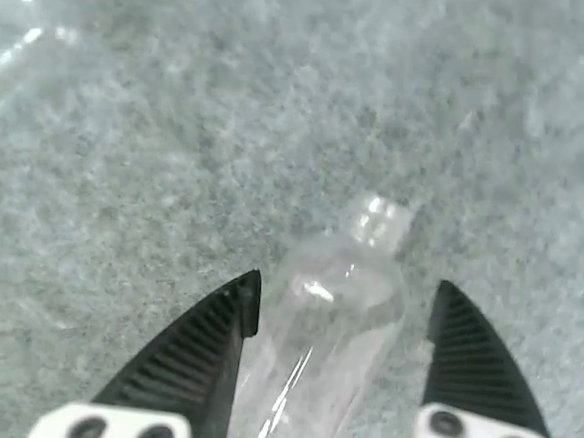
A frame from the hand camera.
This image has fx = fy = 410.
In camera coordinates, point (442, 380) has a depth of 0.091 metres.
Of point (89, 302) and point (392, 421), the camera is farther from point (392, 421).
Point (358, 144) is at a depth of 0.135 metres.
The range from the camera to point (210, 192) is 0.132 metres.
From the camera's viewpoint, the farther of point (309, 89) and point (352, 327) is point (352, 327).
